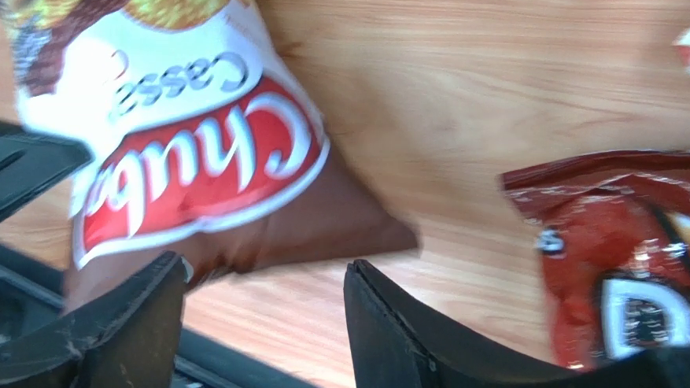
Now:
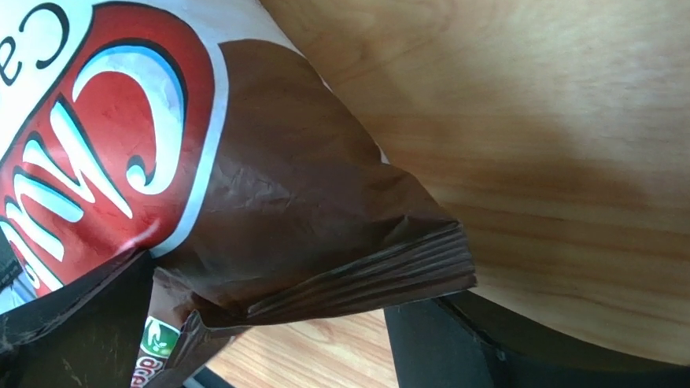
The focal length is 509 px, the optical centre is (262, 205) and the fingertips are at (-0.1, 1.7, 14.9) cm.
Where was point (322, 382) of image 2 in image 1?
[247, 306]
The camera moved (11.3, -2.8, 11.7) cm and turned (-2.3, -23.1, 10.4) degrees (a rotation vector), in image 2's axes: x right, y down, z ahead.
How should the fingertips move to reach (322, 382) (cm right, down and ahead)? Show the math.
Same point in image 1: (247, 306)
Lens distortion: small
Corrected for the turn = (247, 306) rotated by (2.3, 23.1, -10.4) degrees = (479, 273)
Disparity in x = 479 - 322 = 157 px
Pixels from centre = 479 - 262 = 217 px
Depth = (focal length · move right - pixels from centre · move ahead) / disparity = (509 · 11.3 - 217 · 11.7) / 157 = (5751.7 - 2538.9) / 157 = 3212.8 / 157 = 20.5 cm
Right of the camera = (x - centre x) · depth / focal length = (322 - 262) · 20.5 / 509 = 2.4 cm
Down from the camera = (y - centre y) · depth / focal length = (382 - 205) · 20.5 / 509 = 7.1 cm
From the fingertips = (right, down, depth) - fingertips = (2.4, 7.1, 20.5) - (-0.1, 1.7, 14.9) = (2.5, 5.4, 5.6) cm
Between the fingers? no
